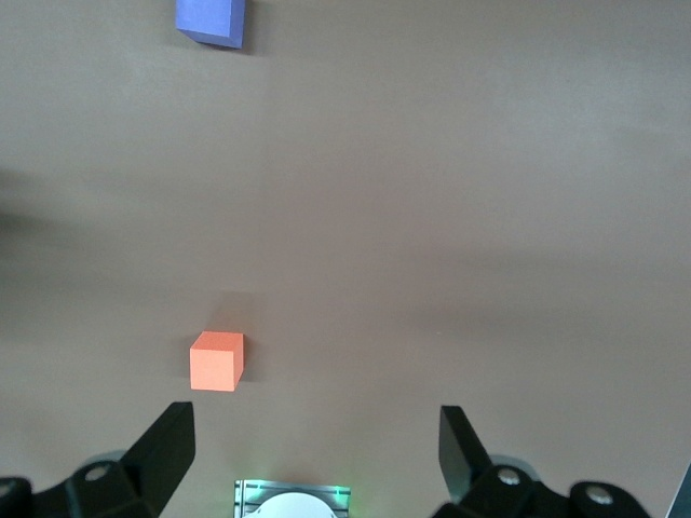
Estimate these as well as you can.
1. How far away along the pointing direction is the orange block from the gripper fingertips? (Unit: centimetres) No need to be exact.
40
2. Is the orange block left or right of the gripper, and by how much? (Unit: centimetres) No need to be exact.
left: 17
